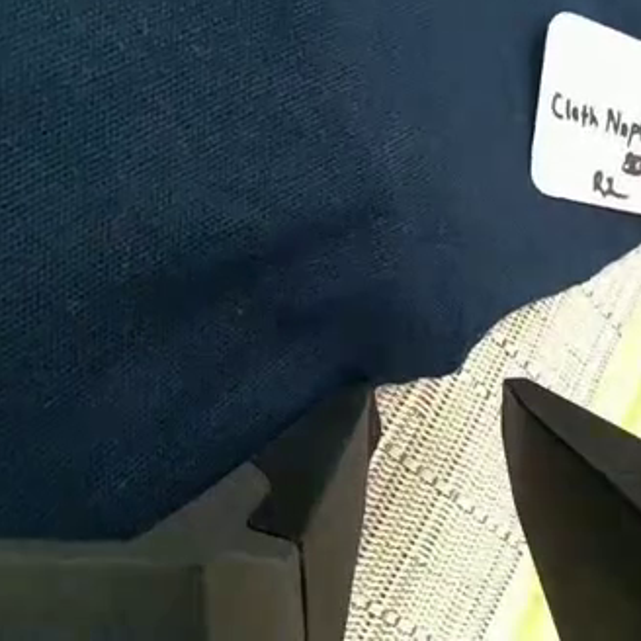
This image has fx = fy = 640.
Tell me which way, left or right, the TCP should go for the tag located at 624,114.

Right.

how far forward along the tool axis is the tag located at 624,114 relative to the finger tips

50 millimeters.

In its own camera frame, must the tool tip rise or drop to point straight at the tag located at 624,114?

Up.

